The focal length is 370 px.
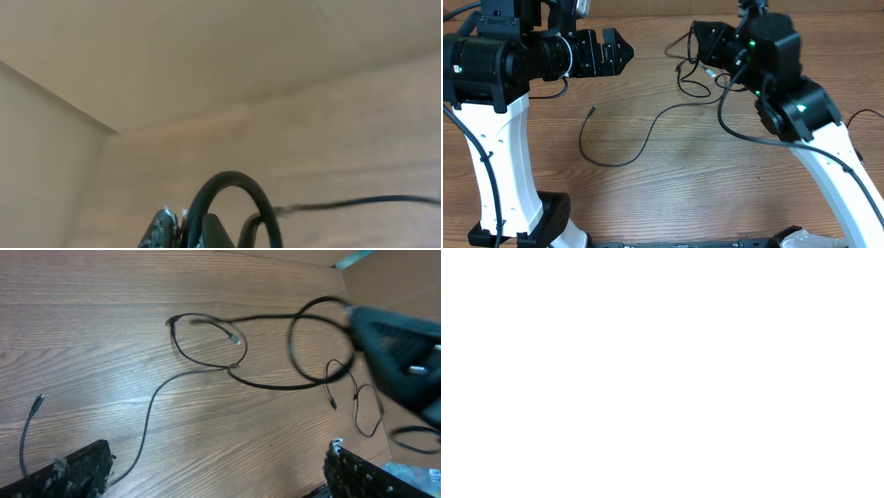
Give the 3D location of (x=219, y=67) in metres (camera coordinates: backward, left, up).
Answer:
(-0.659, 0.002, 0.103)

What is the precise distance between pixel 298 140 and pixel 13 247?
68.4cm

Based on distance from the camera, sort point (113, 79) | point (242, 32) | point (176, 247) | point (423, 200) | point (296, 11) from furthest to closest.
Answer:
point (113, 79), point (242, 32), point (296, 11), point (423, 200), point (176, 247)

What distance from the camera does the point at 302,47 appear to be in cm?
57.6

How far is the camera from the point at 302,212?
547 millimetres

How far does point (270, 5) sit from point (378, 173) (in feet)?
0.875

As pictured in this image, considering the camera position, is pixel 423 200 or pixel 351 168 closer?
pixel 423 200

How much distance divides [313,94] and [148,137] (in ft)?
1.426

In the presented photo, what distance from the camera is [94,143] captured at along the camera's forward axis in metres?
1.026

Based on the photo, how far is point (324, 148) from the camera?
1.868 ft

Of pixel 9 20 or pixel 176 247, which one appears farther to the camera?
pixel 9 20

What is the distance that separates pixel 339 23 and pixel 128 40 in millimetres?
350

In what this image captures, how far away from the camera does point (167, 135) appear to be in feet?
2.813

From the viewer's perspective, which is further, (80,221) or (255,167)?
(80,221)

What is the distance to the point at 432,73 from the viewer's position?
20.19 inches

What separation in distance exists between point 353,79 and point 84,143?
0.723m

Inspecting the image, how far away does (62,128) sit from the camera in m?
0.960

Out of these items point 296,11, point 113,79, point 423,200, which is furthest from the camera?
point 113,79

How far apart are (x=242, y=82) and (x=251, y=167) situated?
157mm

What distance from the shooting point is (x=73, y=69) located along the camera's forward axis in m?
0.764

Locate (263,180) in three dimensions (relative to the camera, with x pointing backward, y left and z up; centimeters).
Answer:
(-61.6, -6.9, -9.2)

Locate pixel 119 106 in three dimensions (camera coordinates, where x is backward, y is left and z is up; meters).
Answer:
(-0.872, 0.242, 0.041)

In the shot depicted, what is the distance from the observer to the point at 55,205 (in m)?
0.922
